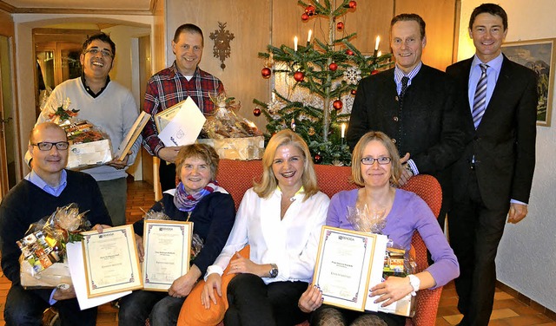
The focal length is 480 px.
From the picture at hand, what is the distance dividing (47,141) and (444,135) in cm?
211

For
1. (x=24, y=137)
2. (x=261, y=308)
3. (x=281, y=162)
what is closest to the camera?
(x=261, y=308)

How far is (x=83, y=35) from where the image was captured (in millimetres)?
10055

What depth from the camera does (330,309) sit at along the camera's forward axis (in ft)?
6.95

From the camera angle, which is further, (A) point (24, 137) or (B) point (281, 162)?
(A) point (24, 137)

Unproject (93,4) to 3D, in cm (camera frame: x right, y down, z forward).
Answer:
(-257, -220, 664)

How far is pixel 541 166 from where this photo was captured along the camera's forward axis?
371cm

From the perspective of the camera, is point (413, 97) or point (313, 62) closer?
point (413, 97)

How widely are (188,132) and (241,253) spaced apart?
84 cm

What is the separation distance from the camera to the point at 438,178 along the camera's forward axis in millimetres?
2873

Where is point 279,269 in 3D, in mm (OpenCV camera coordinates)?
(7, 533, 2395)

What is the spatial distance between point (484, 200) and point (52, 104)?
9.22 feet

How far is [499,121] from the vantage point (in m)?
2.86

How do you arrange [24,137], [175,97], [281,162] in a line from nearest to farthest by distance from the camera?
1. [281,162]
2. [175,97]
3. [24,137]

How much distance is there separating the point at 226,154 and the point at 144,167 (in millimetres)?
6080

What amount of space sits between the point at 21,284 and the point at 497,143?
271 centimetres

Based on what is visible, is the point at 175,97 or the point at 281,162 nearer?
the point at 281,162

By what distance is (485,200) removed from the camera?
115 inches

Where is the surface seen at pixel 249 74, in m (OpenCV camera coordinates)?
(-0.31, -0.98, 5.27)

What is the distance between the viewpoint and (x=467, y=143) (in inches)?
115

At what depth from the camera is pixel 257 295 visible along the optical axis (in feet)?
7.15

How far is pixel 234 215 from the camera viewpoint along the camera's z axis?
2631 mm

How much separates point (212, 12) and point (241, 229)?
10.5 feet
